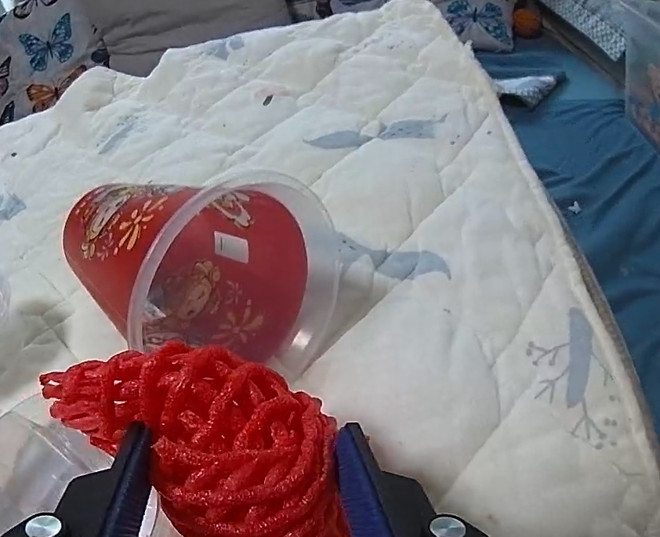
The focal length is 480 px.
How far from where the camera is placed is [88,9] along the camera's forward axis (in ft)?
4.158

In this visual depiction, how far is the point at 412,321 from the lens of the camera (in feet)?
0.671

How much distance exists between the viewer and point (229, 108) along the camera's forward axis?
366 mm

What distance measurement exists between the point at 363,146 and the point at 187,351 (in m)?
0.218

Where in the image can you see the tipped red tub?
(193, 270)

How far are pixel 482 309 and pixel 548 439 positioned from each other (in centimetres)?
6.5

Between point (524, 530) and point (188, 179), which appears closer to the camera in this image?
point (524, 530)

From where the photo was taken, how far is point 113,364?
0.112m

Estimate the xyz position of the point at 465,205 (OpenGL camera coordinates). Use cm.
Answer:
(7.3, 3.4, -25.1)

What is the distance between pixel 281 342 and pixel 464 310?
3.16 inches

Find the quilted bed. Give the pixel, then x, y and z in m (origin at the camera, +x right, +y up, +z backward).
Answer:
[436,308], at (0.047, -0.017, -0.208)

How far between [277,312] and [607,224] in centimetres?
65.3

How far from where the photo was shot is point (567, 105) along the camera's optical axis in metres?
0.902

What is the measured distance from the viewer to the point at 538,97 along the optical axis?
3.003 feet

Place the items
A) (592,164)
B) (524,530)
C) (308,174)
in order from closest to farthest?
1. (524,530)
2. (308,174)
3. (592,164)

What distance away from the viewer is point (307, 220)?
0.607ft

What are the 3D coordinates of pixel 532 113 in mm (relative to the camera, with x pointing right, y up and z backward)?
(419, 315, -886)

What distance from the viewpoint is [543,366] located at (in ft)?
0.590

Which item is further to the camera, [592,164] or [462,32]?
[462,32]
